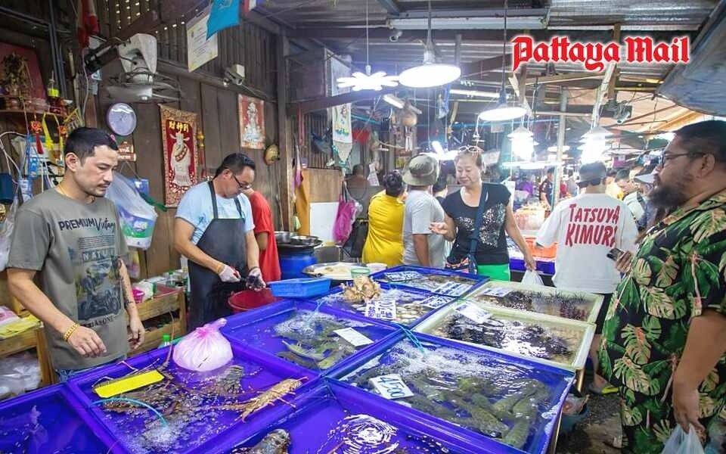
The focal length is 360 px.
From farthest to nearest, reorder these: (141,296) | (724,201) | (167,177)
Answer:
(167,177)
(141,296)
(724,201)

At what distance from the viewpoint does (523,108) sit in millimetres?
4336

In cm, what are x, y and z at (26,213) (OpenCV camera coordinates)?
(-173, -7, 186)

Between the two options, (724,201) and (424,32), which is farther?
(424,32)

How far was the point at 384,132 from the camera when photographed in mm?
10219

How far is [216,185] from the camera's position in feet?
10.4

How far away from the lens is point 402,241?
165 inches

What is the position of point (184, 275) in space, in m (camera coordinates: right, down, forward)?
(-2.08, 0.56, 4.22)

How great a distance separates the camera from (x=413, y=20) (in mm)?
4402

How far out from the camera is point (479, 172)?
11.5ft

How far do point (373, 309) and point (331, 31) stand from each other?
525 centimetres

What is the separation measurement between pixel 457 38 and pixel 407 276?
11.5 ft

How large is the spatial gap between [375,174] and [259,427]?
8205mm

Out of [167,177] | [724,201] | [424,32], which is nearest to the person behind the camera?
[724,201]

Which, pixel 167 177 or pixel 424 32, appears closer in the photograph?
pixel 167 177

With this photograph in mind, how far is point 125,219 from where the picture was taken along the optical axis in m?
3.49

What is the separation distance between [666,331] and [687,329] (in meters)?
0.08

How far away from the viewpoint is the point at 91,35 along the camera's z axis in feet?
10.9

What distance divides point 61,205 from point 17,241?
26 cm

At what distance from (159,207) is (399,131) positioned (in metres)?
7.00

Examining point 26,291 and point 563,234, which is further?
point 563,234

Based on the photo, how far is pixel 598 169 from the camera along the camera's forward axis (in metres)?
3.62

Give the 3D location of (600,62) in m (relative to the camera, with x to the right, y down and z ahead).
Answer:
(2.98, -2.07, 4.55)
